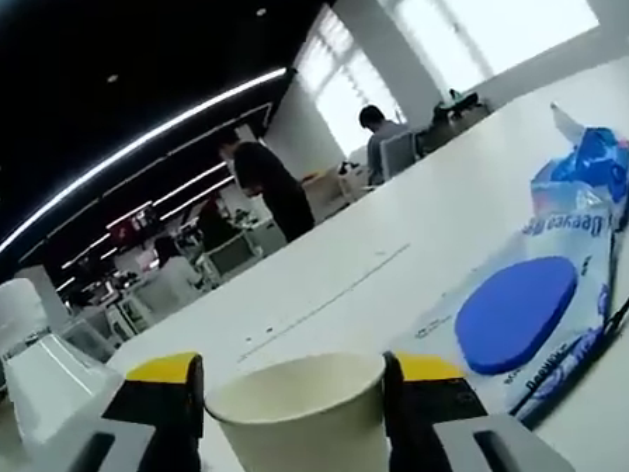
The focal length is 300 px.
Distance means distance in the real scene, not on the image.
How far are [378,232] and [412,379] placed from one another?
19.26 inches

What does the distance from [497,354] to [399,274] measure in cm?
21.8

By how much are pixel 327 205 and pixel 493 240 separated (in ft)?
9.720

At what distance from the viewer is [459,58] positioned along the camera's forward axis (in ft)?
6.965

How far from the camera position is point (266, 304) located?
0.525 metres

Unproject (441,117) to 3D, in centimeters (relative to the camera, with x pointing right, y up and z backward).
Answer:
(108.4, 98.1, -220.2)

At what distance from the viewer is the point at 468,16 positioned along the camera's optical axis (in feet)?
5.733

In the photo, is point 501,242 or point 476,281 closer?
point 476,281

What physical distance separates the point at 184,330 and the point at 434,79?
9.904 feet

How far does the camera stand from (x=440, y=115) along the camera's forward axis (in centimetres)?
221.9

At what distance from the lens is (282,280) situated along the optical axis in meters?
0.613

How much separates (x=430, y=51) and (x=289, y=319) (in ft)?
9.752

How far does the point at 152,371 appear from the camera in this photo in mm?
86

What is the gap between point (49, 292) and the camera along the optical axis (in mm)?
3373

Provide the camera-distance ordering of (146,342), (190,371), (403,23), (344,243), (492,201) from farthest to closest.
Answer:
(403,23)
(146,342)
(344,243)
(492,201)
(190,371)

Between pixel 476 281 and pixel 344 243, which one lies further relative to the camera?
pixel 344 243

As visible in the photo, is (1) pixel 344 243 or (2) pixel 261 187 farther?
(2) pixel 261 187

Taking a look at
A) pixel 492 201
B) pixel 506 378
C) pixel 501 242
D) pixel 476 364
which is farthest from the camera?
pixel 492 201

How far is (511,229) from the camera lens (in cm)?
28.1

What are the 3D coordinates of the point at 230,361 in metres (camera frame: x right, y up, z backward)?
(-0.110, -0.170, -0.364)

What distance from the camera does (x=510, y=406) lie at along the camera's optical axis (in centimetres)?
10.6

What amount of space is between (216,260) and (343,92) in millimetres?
2936

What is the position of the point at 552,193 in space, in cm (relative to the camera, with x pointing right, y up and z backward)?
(22.2, 3.5, -20.9)
